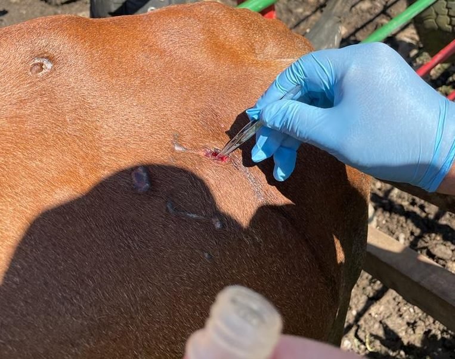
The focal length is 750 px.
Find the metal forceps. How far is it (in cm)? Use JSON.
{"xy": [251, 128], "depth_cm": 72.9}
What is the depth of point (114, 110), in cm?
71.8
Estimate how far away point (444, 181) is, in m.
0.760
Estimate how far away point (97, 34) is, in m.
0.754
